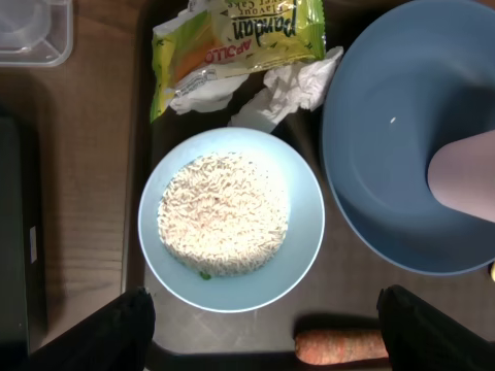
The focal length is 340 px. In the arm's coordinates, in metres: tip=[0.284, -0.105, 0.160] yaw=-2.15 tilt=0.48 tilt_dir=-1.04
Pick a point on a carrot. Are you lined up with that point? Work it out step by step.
Carrot: at (326, 346)
Where the gripper would land: (215, 226)
Offset right in the picture ≈ 0.086 m
Offset up in the picture ≈ -0.097 m
Picture right, in the arm's axes = (cos(yaw), sin(yaw)) = (cos(-2.15), sin(-2.15)) = (-0.547, -0.837)
Picture up, in the arm's axes = (-sin(yaw), cos(yaw)) = (0.837, -0.547)
Move = offset right × picture right + offset up × picture up = 0.086 × (-0.547, -0.837) + (-0.097) × (0.837, -0.547) = (-0.128, -0.019) m
New position = tip + move = (0.284, -0.105) + (-0.128, -0.019) = (0.156, -0.124) m
Distance to move = √((-0.128)² + (-0.019)²) = 0.129 m
Lined up (within 0.02 m)? 0.129 ≥ 0.02, so no
